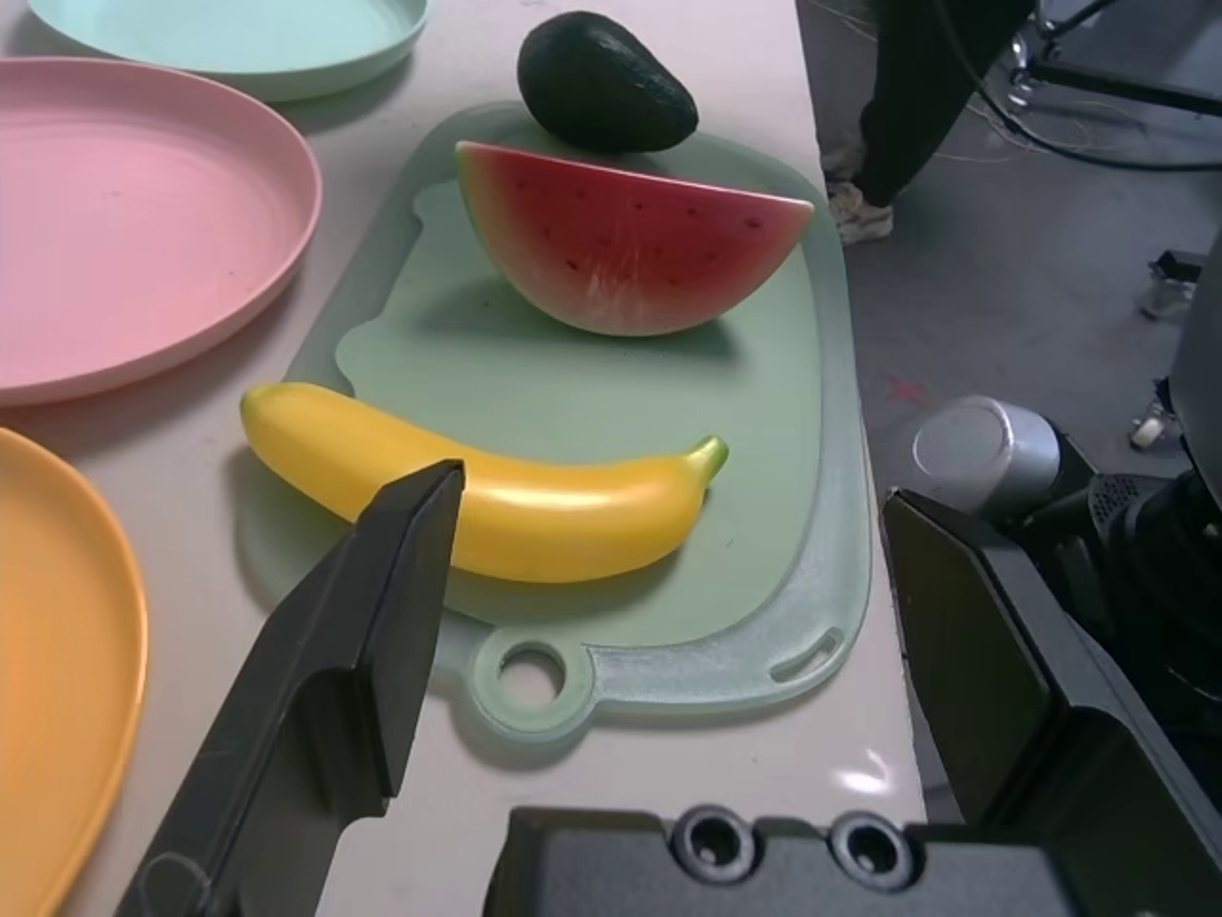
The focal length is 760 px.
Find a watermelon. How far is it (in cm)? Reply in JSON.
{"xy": [621, 253], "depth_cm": 28.0}
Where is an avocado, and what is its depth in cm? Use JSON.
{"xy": [592, 85], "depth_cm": 36.2}
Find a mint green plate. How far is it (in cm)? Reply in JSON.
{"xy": [745, 619], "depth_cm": 24.2}
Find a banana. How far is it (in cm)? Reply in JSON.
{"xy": [537, 524], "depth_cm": 21.4}
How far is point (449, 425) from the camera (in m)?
0.271
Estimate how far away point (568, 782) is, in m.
0.209
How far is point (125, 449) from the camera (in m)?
0.249
